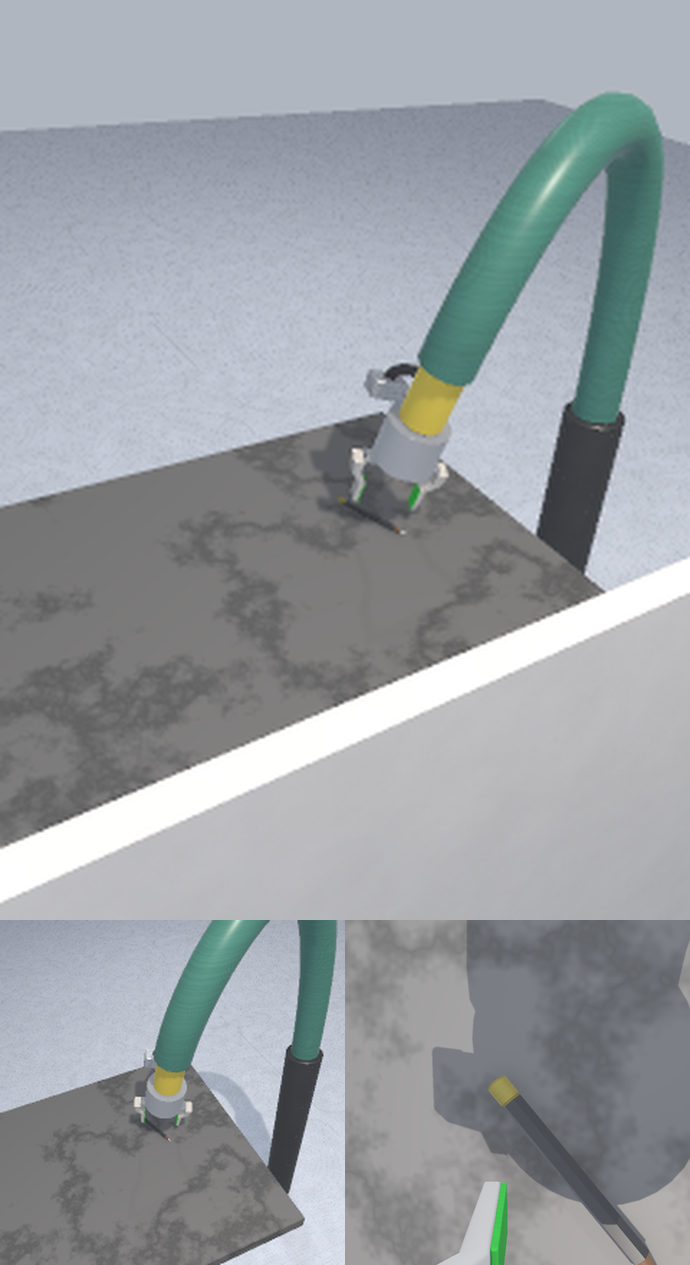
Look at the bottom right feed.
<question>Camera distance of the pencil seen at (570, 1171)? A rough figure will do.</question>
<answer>About 14 centimetres from the camera.</answer>
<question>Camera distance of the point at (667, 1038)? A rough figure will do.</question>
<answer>About 13 centimetres from the camera.</answer>
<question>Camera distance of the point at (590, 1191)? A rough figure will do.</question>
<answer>About 14 centimetres from the camera.</answer>
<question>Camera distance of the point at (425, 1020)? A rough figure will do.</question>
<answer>About 15 centimetres from the camera.</answer>
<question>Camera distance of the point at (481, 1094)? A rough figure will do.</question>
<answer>About 15 centimetres from the camera.</answer>
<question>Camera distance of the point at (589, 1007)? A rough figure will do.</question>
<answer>About 14 centimetres from the camera.</answer>
